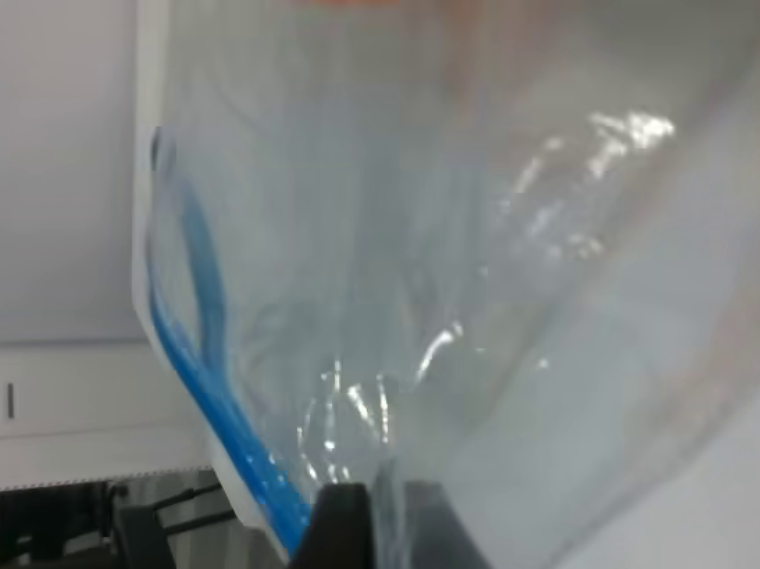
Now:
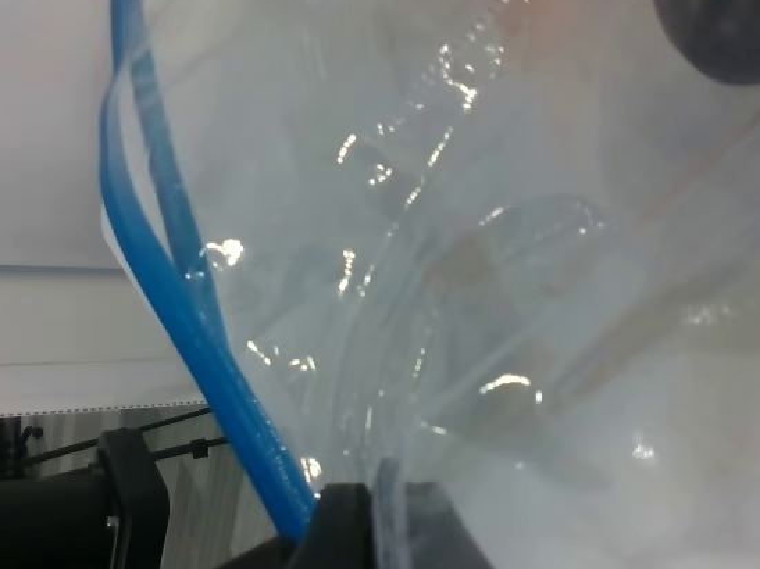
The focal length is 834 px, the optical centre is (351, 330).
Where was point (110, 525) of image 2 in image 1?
out of view
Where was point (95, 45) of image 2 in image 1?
[116, 123]
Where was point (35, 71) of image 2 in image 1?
[60, 153]
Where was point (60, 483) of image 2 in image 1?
[70, 566]
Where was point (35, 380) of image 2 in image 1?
[96, 447]
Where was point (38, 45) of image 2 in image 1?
[61, 128]
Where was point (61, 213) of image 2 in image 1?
[95, 286]
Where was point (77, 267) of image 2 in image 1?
[114, 338]
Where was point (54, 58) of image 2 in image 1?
[78, 140]
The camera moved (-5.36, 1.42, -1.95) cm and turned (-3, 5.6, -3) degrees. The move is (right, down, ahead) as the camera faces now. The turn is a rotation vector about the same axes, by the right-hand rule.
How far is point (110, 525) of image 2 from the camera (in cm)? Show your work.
In image 1: out of view, so can't triangulate
Depth: about 58.3 cm
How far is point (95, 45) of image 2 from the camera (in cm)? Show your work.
In image 1: (116, 123)
Lens distortion: small
Corrected for the turn = (116, 123) rotated by (3, -5.6, 3) degrees = (34, 53)
Parallax in x = 34 - 95 = -61 px
Pixels from centre = 34 - 351 = -317 px
Depth = (focal length * move right - pixels from centre * move ahead) / parallax = (834 * (-5.36) - (-317) * (-1.95)) / (-61) = (-4470.24 - 618.15) / (-61) = -5088.39 / (-61) = 83.4 cm
